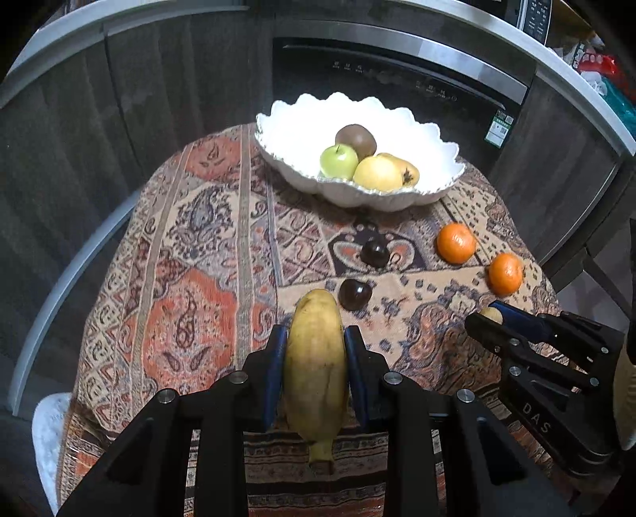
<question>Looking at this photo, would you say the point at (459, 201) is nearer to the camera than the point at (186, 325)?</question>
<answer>nope</answer>
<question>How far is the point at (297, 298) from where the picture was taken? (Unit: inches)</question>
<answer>roughly 8.5 inches</answer>
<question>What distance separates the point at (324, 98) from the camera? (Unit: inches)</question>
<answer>roughly 19.7 inches</answer>
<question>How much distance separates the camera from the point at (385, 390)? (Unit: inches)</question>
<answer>roughly 2.8 inches</answer>
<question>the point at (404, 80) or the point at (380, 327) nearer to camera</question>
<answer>the point at (380, 327)</answer>
